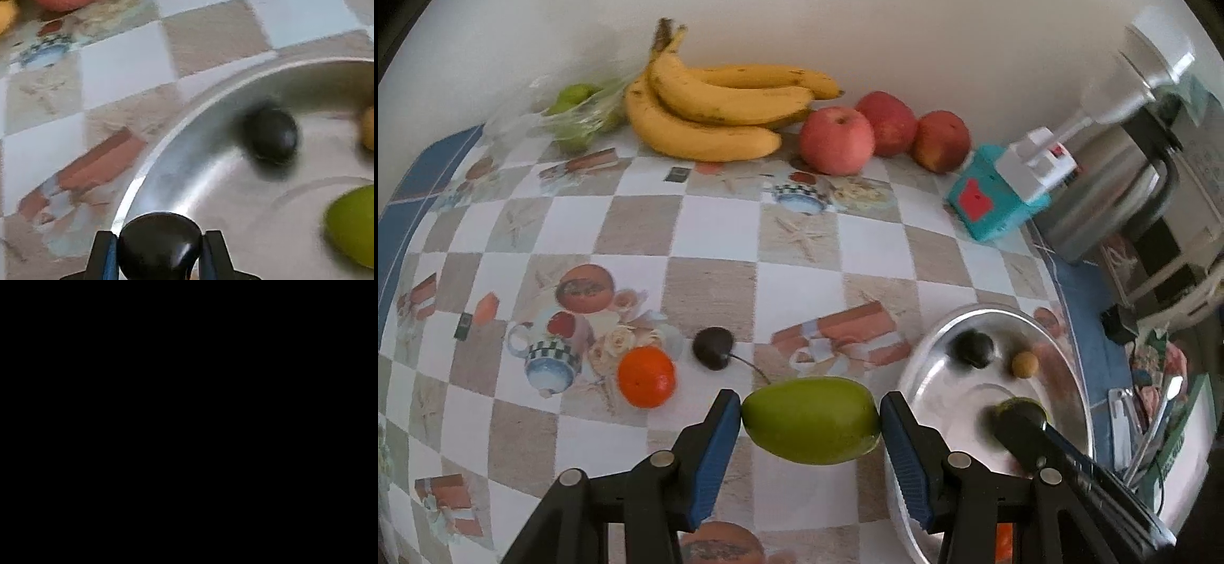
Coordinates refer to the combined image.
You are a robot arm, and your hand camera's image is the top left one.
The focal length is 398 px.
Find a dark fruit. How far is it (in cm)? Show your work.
Pixel: (271, 135)
Edges: (262, 160), (278, 107)
Apparent span = sqrt((278 - 262)**2 + (160 - 107)**2) = 55 px
Physical span ~ 2.9 cm
Distance from the camera = focal length * physical span / apparent span = 398 * 2.9 / 55 = 21.0 cm
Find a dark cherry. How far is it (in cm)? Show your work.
Pixel: (157, 261)
Edges: (118, 237), (193, 266)
Apparent span = sqrt((193 - 118)**2 + (266 - 237)**2) = 80 px
Physical span ~ 2.3 cm
Distance from the camera = focal length * physical span / apparent span = 398 * 2.3 / 80 = 11.4 cm
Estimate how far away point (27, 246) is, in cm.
23.4
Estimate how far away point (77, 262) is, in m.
0.219
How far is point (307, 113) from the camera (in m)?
0.209
